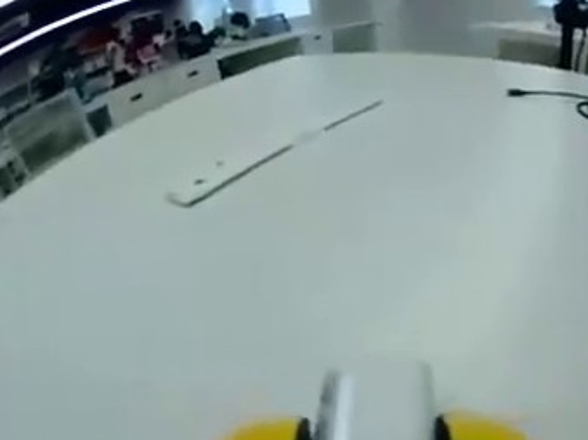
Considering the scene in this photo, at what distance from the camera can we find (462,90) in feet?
1.571

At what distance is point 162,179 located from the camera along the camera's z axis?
0.404 metres

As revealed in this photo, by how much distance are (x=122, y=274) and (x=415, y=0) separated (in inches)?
213.45

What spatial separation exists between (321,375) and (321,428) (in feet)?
0.201

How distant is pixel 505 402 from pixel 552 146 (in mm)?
280

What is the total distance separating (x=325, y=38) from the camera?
9.917 ft

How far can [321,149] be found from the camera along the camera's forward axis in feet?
1.192

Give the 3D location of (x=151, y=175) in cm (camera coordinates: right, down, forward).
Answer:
(-17.6, -5.6, 42.4)

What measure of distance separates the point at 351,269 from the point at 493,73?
0.577m

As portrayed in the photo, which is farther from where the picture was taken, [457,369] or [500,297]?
[500,297]

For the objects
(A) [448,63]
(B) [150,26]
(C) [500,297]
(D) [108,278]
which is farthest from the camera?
(B) [150,26]

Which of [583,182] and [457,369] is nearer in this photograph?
[457,369]

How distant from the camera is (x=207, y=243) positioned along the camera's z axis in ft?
0.856

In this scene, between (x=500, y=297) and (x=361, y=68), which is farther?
(x=361, y=68)

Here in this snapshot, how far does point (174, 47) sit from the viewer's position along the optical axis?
3146 mm

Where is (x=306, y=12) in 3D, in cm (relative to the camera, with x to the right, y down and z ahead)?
(4.4, -327.4, 513.1)

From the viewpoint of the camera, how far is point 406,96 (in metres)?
0.490

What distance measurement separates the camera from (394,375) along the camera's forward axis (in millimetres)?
99

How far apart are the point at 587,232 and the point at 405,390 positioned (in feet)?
0.588

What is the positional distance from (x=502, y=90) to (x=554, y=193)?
1.053 ft

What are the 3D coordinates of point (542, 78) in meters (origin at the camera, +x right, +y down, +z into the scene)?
(0.434, -0.274, 0.519)

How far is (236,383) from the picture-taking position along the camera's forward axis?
0.506 ft

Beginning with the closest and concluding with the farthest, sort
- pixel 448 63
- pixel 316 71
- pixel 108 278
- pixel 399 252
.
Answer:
pixel 399 252 → pixel 108 278 → pixel 448 63 → pixel 316 71
